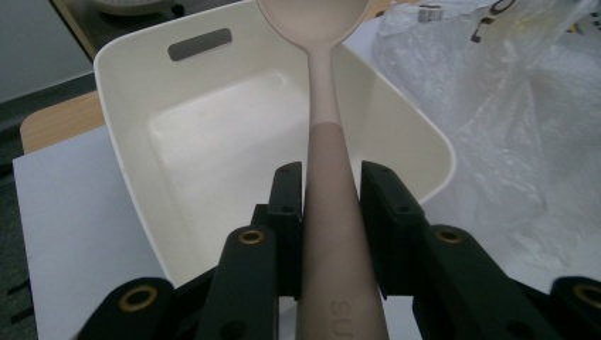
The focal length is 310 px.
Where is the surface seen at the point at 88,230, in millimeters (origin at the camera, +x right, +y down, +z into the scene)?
(-192, 54, 276)

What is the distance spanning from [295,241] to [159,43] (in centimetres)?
30.3

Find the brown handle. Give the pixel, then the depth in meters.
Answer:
[329,213], 0.082 meters

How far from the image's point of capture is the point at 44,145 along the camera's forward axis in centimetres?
35.6

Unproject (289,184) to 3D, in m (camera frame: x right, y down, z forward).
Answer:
(-0.003, 0.004, 0.089)

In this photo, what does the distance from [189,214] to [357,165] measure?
0.171m

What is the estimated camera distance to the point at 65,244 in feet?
0.883

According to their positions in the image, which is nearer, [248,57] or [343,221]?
[343,221]

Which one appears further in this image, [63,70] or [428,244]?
[63,70]

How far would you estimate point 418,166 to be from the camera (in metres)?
0.245

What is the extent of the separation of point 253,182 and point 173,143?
101 millimetres

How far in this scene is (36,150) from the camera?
35.2cm

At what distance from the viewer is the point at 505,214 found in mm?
285

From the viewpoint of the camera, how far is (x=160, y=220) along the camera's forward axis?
8.29 inches

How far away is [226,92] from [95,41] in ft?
4.995

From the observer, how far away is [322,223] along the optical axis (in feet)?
0.262

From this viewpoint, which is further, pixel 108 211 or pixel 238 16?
pixel 238 16

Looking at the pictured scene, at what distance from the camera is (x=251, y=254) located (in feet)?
0.213
